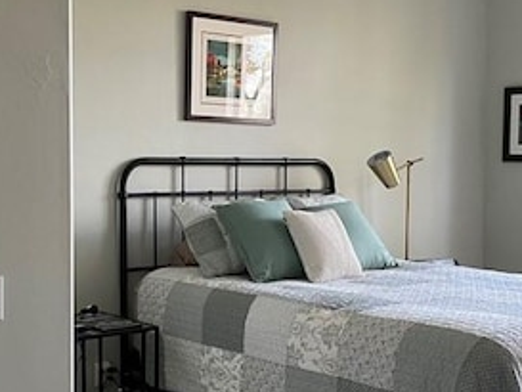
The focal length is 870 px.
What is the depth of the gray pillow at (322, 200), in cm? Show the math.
Endpoints: (288, 202), (348, 199)
True size ≈ 33.6 cm
Apparent size = √((348 - 288)² + (202 - 199)²) = 60 px
Distance = focal length × true size / apparent size = 870 × 33.6 / 60 = 487.2 cm
